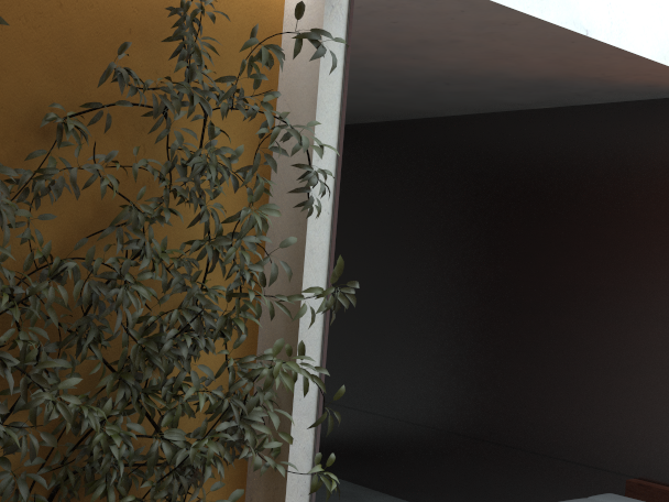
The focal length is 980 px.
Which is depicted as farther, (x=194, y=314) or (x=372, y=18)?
(x=372, y=18)

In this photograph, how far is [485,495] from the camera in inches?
275

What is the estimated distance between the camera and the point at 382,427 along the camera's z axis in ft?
25.7

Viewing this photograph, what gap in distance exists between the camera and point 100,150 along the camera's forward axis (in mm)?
3362

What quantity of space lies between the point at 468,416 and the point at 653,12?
3287mm

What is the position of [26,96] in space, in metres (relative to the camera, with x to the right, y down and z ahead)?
(-0.99, -0.50, 3.19)

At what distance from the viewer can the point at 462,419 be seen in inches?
283

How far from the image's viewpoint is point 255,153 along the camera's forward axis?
135 inches

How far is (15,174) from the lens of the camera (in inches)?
112

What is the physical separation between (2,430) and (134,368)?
574mm

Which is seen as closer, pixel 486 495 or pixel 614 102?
pixel 614 102

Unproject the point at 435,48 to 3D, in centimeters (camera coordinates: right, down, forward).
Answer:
(55, -110, 528)

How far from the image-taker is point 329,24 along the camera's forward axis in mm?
3673

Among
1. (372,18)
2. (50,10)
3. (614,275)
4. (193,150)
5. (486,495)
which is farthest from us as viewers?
(486,495)

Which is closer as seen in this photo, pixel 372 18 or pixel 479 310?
pixel 372 18

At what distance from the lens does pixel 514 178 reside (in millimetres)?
6972

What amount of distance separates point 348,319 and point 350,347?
0.77ft

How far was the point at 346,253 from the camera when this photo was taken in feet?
27.2

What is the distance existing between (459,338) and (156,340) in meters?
4.32

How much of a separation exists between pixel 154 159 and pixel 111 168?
172 mm

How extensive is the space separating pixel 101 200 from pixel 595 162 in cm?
402

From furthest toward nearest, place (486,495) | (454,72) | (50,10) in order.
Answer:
(486,495)
(454,72)
(50,10)

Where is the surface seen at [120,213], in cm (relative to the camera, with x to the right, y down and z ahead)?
(-68, -12, 312)
